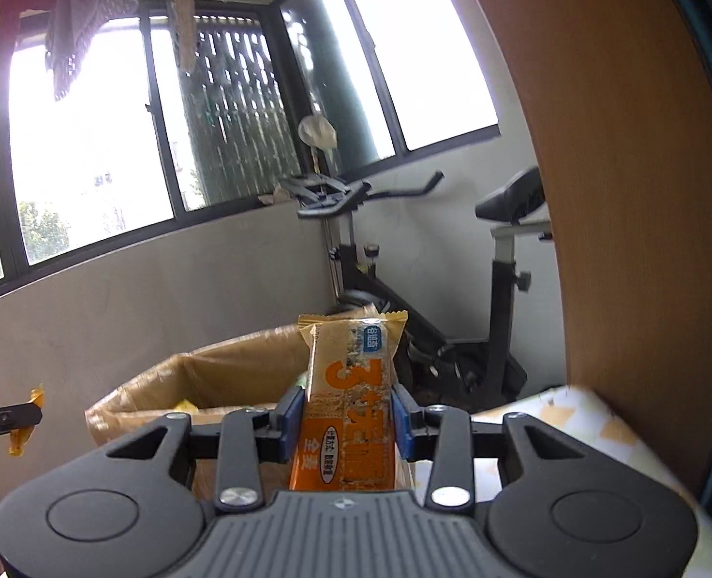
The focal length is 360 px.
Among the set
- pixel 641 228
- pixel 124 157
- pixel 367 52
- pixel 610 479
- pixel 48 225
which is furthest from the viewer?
pixel 367 52

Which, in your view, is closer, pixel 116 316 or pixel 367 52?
pixel 116 316

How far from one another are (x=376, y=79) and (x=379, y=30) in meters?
0.25

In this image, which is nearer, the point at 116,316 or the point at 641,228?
the point at 641,228

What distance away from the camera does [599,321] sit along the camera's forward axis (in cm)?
45.3

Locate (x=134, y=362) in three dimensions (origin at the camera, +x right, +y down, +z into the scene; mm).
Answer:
(-783, 254, 1089)

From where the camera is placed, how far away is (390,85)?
4.612 ft

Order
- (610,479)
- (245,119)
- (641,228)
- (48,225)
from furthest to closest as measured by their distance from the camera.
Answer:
(245,119) > (48,225) > (641,228) > (610,479)

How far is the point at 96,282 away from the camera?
1.02 metres

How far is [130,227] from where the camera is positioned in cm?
126.3

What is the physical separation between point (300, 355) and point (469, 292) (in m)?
0.99

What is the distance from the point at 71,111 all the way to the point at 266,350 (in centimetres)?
153.7

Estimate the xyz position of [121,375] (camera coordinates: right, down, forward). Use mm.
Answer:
(-822, 295, 1051)

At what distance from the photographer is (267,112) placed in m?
1.79

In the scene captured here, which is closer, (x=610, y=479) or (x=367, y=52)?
(x=610, y=479)

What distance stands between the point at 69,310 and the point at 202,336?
0.53 meters

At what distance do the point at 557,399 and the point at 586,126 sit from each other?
0.40m

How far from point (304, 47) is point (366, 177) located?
3.020ft

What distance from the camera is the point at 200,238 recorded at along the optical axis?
51.10 inches

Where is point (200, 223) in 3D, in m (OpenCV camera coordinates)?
(-0.655, -0.284, 1.414)

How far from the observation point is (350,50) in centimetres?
148.4

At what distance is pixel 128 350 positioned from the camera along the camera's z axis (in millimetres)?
1079

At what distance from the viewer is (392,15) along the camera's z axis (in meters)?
1.24
